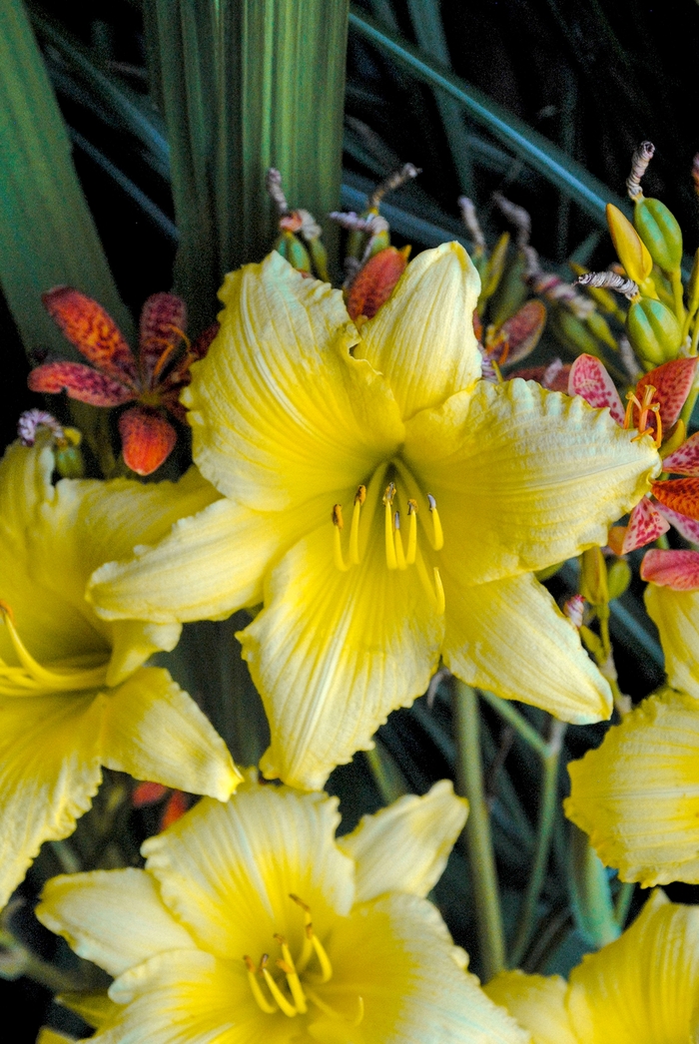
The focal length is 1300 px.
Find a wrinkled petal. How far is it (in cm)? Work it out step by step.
Position in the image: (337, 654)
Opposite edges: (295, 785), (369, 491)
Size in pixels = sqrt((369 - 295)^2 + (785 - 491)^2) = 303 px
Actual size: about 7.5 cm
Distance from the camera = focal length * actual size / size in pixels = 1300 * 7.5 / 303 = 32.2 cm
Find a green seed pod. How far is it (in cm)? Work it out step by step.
Position in the image: (659, 233)
Opposite edges: (641, 197), (676, 270)
Size in pixels = sqrt((676 - 641)^2 + (270 - 197)^2) = 81 px
Actual size: about 2.0 cm
Distance from the camera = focal length * actual size / size in pixels = 1300 * 2.0 / 81 = 32.1 cm
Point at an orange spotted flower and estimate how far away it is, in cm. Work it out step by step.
Position in the image: (127, 369)
Opposite edges: (60, 286), (177, 436)
Size in pixels = sqrt((177 - 60)^2 + (436 - 286)^2) = 190 px
Actual size: about 5.0 cm
Distance from the camera = focal length * actual size / size in pixels = 1300 * 5.0 / 190 = 34.2 cm
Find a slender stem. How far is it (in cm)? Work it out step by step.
Position in the image: (477, 830)
Opposite edges: (460, 682), (494, 974)
Size in pixels = sqrt((494 - 460)^2 + (974 - 682)^2) = 294 px
Actual size: about 8.6 cm
Distance from the camera = focal length * actual size / size in pixels = 1300 * 8.6 / 294 = 38.0 cm
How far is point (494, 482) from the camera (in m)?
0.304
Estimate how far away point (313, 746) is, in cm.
31.3
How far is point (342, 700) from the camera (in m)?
0.316
